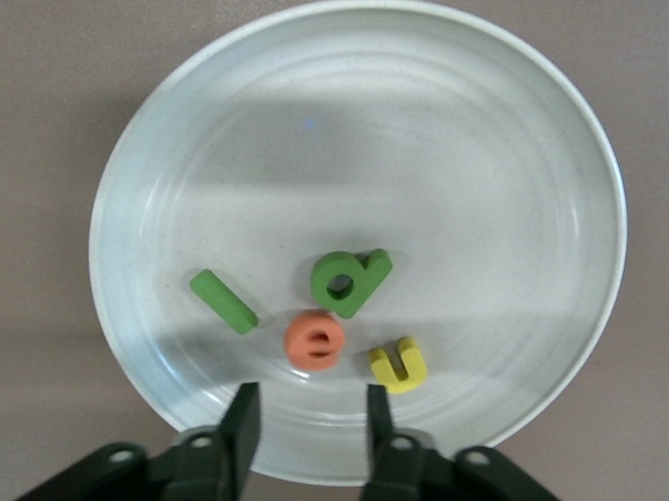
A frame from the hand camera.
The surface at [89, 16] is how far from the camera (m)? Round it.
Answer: 0.15 m or so.
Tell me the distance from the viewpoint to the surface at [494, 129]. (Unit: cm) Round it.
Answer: It's about 16 cm away.
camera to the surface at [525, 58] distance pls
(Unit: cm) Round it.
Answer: The depth is 13 cm.
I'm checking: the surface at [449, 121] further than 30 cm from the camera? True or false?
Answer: false
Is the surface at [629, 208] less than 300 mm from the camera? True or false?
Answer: true
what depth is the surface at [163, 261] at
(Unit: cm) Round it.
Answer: Maybe 17 cm.
